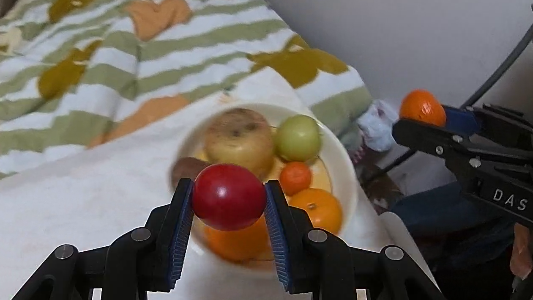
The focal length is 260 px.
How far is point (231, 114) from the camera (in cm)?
26.3
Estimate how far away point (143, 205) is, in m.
0.258
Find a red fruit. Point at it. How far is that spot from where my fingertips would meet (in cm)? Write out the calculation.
Where the fingertips would meet: at (229, 188), depth: about 13.1 cm
Red fruit: at (228, 196), depth: about 10.1 cm
Ahead = object depth - fingertip depth = 10.1 - 13.1 = -3.0 cm
Right of the fingertips: about -0.1 cm
Down from the fingertips: about -0.4 cm
Distance = sqrt(ahead^2 + right^2 + down^2) = sqrt((-3.0)^2 + (-0.1)^2 + (-0.4)^2) = 3.0 cm
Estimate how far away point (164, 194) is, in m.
0.269
